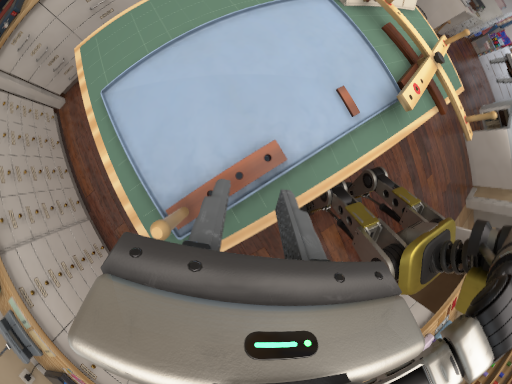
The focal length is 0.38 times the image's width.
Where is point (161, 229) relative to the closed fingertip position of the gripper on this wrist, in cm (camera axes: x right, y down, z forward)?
(-9.0, 3.3, 1.8)

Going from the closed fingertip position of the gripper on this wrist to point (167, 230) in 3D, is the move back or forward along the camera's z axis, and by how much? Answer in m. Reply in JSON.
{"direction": "forward", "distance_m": 0.024}

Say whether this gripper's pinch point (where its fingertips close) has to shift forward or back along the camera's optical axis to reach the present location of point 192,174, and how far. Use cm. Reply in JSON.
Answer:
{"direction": "forward", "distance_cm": 14.1}

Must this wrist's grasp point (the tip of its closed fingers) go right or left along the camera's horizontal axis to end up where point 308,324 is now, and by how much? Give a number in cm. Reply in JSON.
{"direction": "right", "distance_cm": 1.6}

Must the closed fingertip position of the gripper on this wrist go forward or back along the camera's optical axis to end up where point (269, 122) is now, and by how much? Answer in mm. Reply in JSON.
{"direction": "forward", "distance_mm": 147}

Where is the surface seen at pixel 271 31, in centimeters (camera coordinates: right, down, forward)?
(3.0, -30.7, 28.3)

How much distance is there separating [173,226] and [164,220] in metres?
0.021

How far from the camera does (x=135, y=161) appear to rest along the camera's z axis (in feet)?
0.918

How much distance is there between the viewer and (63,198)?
0.809 m

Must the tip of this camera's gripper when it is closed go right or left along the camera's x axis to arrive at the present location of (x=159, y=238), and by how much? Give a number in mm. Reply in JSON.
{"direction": "left", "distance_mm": 93}

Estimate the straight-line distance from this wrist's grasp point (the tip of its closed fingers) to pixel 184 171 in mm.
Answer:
182

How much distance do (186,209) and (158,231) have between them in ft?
0.337

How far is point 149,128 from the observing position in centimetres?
27.8

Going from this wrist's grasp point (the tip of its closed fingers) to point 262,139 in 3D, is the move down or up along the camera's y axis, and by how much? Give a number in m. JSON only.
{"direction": "up", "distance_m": 0.086}

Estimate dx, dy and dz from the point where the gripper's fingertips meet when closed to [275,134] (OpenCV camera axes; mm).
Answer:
(33, -95, 150)

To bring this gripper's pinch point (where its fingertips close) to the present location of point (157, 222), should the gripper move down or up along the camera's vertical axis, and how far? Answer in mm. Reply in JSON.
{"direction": "down", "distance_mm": 27}

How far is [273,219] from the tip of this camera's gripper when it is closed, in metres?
0.176

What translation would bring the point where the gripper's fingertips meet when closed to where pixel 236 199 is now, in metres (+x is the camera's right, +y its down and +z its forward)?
(-0.029, 0.009, 0.152)

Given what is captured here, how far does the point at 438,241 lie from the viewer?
1.156 feet
